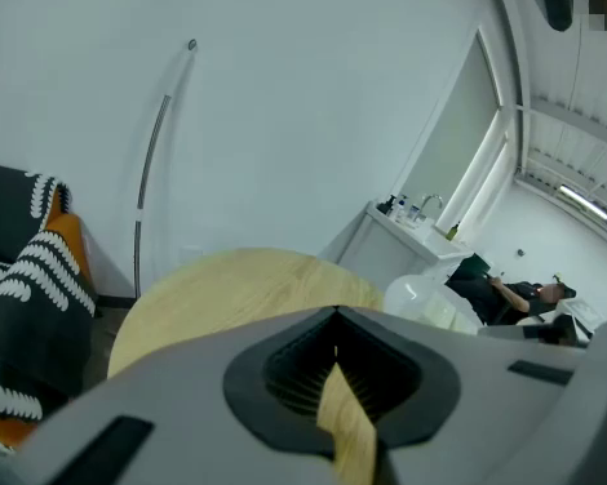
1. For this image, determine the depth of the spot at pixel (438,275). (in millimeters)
~1032 mm
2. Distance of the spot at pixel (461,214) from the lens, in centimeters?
~233.6 cm
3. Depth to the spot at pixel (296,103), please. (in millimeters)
~583 mm
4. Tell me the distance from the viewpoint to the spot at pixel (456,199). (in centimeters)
~201.4 cm
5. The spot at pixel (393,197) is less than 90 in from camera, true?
yes
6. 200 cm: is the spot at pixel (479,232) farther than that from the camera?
yes
